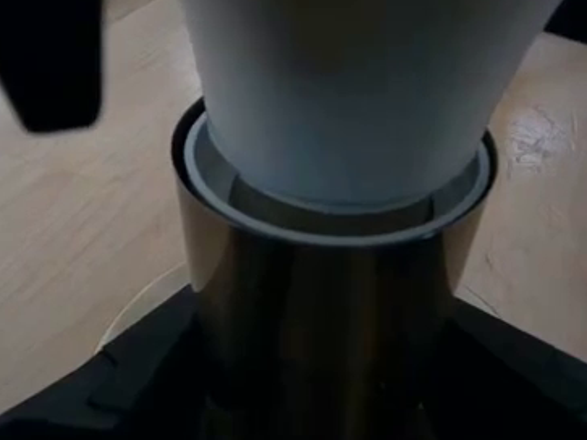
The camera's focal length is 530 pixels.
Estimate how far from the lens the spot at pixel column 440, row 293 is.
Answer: around 7.0 cm
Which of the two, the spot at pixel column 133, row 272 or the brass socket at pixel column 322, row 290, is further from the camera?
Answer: the spot at pixel column 133, row 272
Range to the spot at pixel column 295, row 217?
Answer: around 6.3 cm
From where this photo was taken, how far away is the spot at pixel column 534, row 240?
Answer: around 15.6 cm
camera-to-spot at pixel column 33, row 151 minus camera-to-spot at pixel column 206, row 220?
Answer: around 13.2 cm
